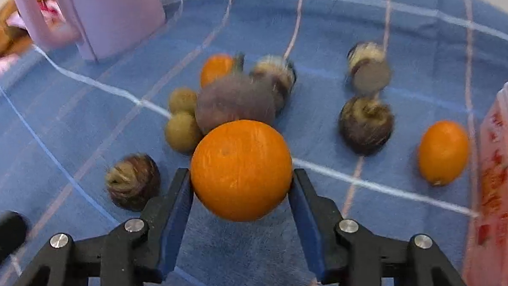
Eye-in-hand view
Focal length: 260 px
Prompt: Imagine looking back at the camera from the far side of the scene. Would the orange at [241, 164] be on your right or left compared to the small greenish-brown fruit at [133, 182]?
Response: Left

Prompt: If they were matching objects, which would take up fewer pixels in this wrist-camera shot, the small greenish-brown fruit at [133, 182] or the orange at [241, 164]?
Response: The small greenish-brown fruit

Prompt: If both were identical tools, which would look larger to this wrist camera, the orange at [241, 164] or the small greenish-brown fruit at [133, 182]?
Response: The orange

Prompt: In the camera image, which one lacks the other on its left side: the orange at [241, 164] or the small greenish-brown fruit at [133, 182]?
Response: The small greenish-brown fruit

